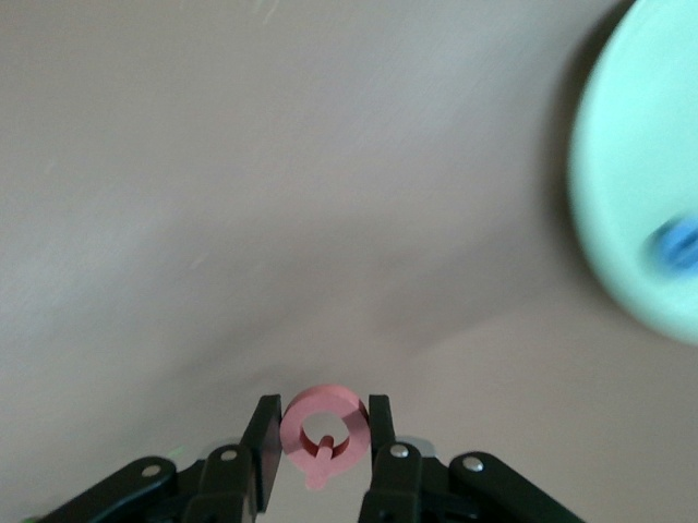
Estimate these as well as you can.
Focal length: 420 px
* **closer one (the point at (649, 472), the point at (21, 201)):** The point at (21, 201).
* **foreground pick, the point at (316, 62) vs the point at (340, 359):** The point at (316, 62).
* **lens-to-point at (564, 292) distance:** 23 centimeters.
